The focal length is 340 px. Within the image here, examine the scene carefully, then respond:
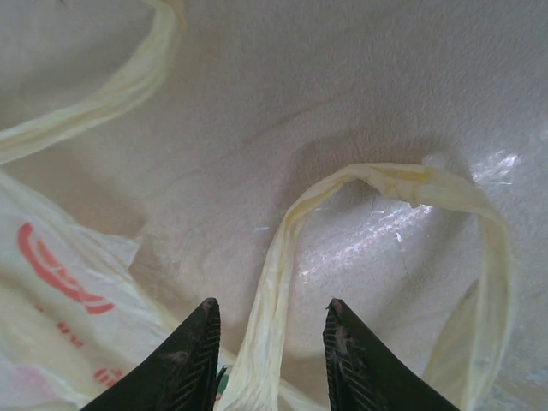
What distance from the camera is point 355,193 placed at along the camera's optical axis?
0.362ft

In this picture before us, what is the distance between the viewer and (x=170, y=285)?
154mm

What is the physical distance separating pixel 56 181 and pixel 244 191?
0.273 ft

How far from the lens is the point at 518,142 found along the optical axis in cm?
9.1

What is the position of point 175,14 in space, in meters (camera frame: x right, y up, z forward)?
(-0.028, 0.055, 0.097)

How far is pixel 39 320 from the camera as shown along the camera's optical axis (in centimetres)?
18.8

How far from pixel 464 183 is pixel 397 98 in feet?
0.108

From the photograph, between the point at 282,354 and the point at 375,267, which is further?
the point at 282,354

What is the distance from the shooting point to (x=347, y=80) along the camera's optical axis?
0.311 feet

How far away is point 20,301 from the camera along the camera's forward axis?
0.185m

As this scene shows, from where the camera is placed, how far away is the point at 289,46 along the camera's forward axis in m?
0.094

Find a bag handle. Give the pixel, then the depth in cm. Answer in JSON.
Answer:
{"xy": [276, 274], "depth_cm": 13.4}

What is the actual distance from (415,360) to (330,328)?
0.076 metres

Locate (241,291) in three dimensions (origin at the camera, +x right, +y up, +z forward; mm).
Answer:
(-13, -38, 145)

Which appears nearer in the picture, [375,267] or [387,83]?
[387,83]

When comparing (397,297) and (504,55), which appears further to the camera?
(397,297)

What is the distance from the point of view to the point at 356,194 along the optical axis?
0.110 metres

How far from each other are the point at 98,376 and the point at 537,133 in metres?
0.232
